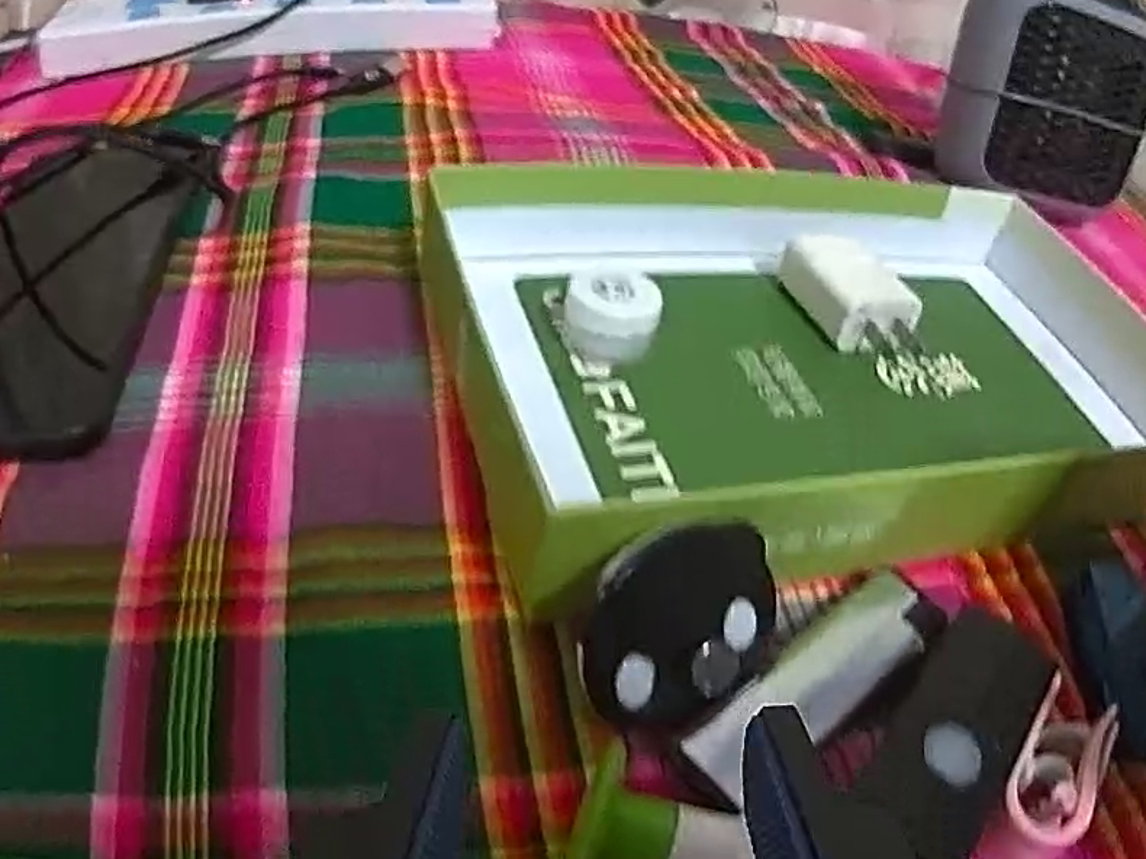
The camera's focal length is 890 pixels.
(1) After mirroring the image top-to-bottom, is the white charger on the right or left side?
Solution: Right
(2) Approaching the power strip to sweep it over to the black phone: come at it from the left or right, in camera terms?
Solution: Right
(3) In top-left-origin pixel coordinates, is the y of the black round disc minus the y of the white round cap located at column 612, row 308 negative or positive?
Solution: Positive
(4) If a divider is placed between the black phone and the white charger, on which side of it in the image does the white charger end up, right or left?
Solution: Right
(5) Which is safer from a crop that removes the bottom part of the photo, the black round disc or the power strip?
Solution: The power strip
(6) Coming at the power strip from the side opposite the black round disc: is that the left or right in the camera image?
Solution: Left
